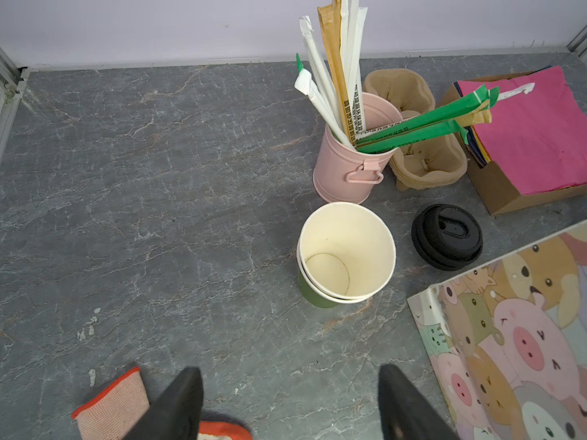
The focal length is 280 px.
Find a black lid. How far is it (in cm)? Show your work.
Position in the image: (445, 232)
Opposite edges: (422, 256), (472, 216)
Size in pixels = sqrt((472 - 422)^2 + (256 - 216)^2) = 64 px
Actual size ≈ 8.6 cm
Distance from the camera = focal length * actual size / size in pixels = 280 * 8.6 / 64 = 37.6 cm
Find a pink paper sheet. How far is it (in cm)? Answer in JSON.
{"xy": [545, 145], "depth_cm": 42.2}
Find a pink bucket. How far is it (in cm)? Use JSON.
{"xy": [347, 174], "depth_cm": 34.4}
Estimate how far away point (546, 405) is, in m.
0.20
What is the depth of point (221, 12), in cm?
47.9
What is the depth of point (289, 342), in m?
0.33
